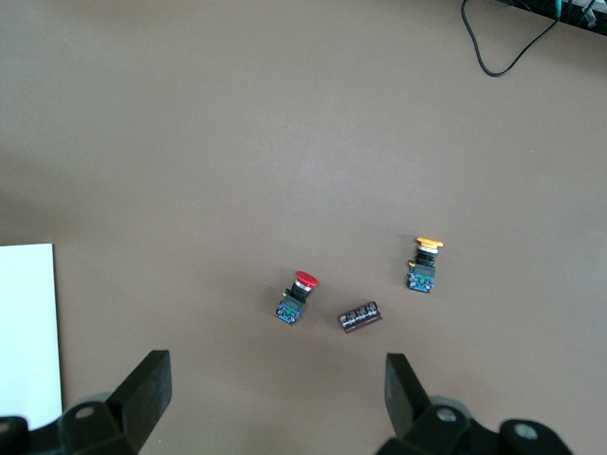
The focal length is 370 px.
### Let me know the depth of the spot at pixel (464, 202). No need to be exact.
Roughly 0.57 metres.

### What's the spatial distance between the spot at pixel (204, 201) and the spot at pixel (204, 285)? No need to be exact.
It's about 0.14 metres.

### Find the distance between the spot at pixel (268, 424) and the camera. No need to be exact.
Approximately 0.60 metres.

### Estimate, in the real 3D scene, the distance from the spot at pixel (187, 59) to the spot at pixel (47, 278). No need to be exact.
My estimate is 0.43 metres.

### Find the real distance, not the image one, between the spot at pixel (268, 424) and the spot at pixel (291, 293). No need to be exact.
Just about 0.23 metres.

